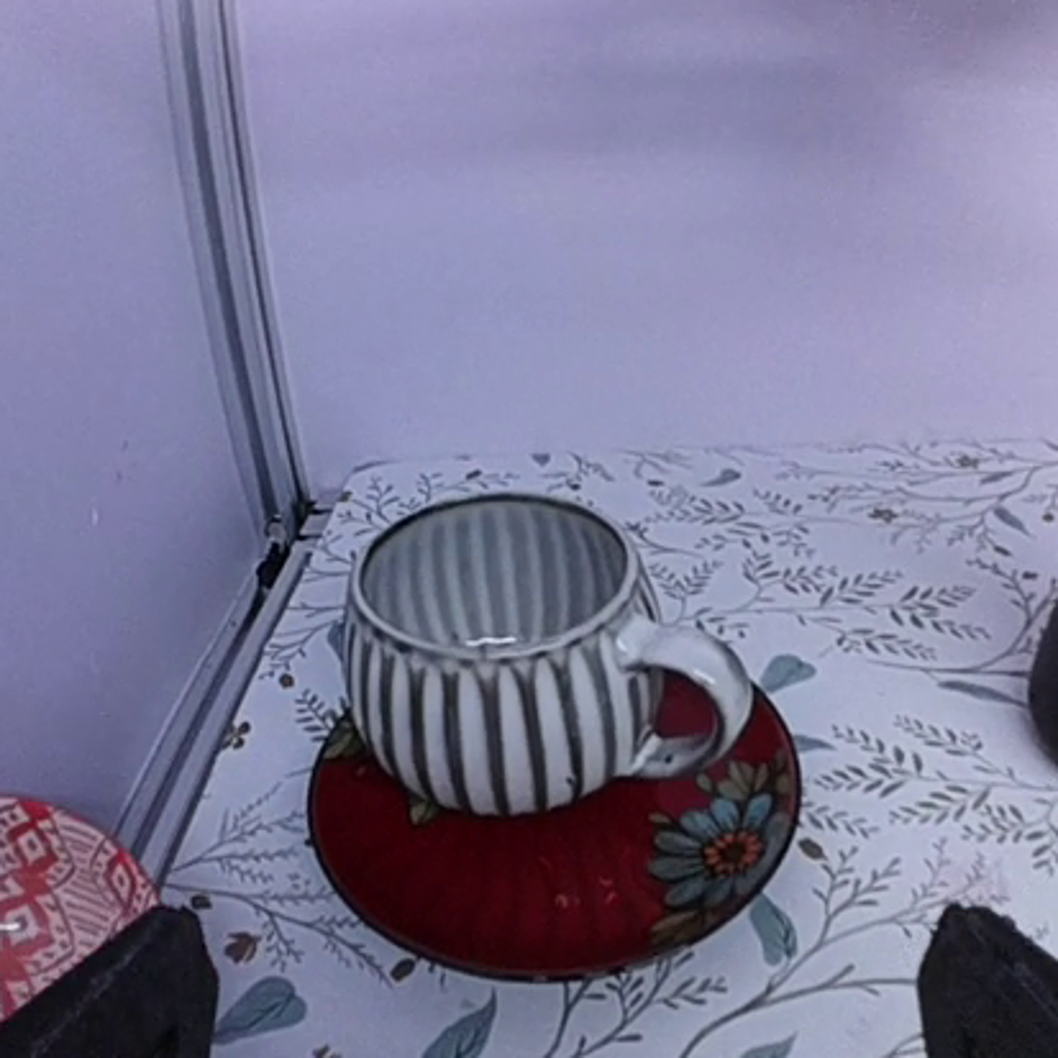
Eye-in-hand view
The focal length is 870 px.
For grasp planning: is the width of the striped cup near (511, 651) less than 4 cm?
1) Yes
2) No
2

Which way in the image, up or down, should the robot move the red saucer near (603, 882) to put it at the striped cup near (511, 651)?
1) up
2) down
1

